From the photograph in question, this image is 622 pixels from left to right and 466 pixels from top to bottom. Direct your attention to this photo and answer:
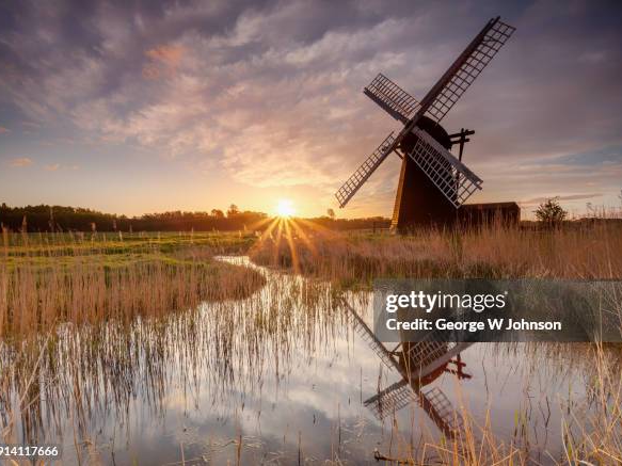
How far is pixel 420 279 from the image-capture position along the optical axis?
9.37m

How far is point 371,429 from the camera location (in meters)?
3.35

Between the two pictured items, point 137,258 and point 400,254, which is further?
point 137,258

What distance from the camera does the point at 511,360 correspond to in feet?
15.7

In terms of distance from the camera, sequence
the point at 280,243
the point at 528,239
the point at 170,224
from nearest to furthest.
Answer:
1. the point at 528,239
2. the point at 280,243
3. the point at 170,224

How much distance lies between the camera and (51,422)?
3510 millimetres

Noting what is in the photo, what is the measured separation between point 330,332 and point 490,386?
2.88 metres

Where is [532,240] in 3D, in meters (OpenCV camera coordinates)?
(6.01, 0.20, 9.44)

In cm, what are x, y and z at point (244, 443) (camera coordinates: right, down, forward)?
(-60, 190, 318)

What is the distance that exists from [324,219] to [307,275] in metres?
53.0

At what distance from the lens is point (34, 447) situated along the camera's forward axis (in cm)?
291

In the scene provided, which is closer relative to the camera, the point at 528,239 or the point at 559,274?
the point at 559,274

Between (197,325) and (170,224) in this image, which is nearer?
(197,325)

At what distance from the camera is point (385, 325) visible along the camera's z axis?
680 centimetres

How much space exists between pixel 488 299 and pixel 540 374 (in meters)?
3.13

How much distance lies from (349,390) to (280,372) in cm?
101

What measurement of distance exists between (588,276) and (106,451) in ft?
24.6

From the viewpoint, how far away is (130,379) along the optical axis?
4439mm

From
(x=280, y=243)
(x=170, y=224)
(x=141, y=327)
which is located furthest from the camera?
(x=170, y=224)

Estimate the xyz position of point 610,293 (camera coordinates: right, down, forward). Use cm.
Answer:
(438, 89, 508)

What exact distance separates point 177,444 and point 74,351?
97.3 inches

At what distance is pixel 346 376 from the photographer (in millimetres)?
4635

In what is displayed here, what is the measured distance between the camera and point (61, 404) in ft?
12.6
